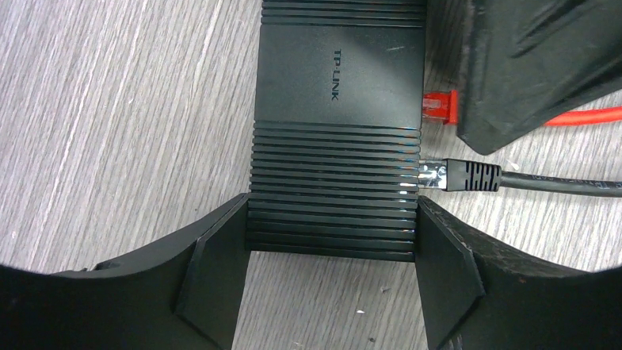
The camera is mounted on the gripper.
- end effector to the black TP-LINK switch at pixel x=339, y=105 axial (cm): 1.8
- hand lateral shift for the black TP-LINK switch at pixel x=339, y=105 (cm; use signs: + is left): -0.5
